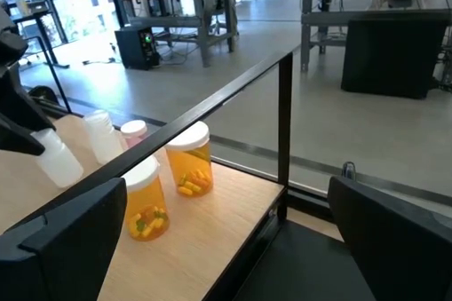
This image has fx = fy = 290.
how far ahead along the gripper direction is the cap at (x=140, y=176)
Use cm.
The along-axis distance from the fingertips to the cap at (x=140, y=176) works out to 10.5cm.
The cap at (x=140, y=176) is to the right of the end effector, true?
No.
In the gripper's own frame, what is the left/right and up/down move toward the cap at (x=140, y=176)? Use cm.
The sideways and vertical offset from the gripper's axis to the cap at (x=140, y=176) is 6.2cm to the left and 4.4cm down.
